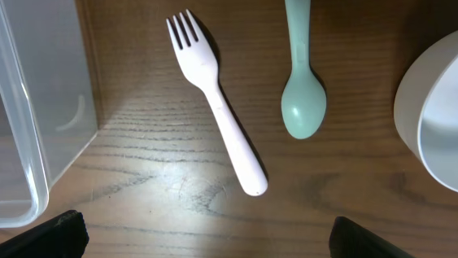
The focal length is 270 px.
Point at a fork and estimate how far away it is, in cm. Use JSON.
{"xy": [194, 54], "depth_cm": 18.4}
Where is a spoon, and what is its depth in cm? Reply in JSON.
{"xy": [303, 102], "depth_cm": 19.5}
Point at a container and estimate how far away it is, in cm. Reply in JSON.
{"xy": [3, 184], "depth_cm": 24.0}
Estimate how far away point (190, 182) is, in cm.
23.5
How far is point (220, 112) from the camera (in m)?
0.206
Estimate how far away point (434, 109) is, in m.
0.200
